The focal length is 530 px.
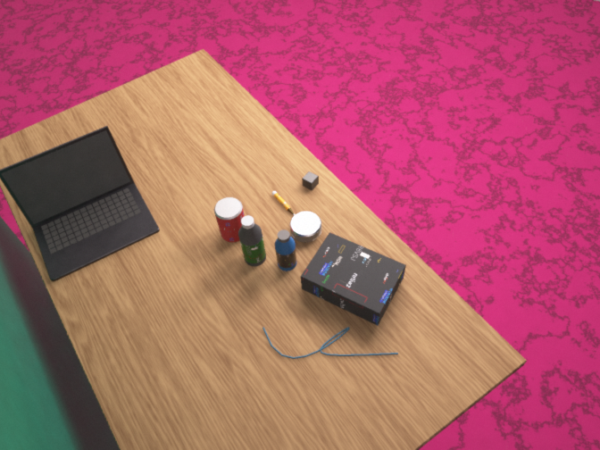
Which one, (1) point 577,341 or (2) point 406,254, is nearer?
(2) point 406,254

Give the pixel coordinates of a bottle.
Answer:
(285, 251)

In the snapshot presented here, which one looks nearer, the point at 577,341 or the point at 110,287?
the point at 110,287

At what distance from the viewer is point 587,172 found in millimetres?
2528

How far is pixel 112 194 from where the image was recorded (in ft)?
5.043

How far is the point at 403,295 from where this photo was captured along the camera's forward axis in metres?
1.303

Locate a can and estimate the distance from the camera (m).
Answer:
(305,227), 1.400 m

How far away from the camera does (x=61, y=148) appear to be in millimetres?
1416

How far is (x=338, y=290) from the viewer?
1.248m

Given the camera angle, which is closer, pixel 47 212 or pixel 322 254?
pixel 322 254

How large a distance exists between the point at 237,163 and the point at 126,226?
37.7 centimetres

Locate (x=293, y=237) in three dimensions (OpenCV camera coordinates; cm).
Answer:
(-1.8, 3.3, 141.8)

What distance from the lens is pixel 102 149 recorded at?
4.821 feet

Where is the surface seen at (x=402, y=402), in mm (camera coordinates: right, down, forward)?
(221, 383, 1148)

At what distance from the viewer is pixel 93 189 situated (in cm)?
150.9

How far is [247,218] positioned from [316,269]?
8.19 inches

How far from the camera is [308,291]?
1.316m

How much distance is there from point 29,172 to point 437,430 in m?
1.203

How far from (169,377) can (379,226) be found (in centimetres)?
66.1
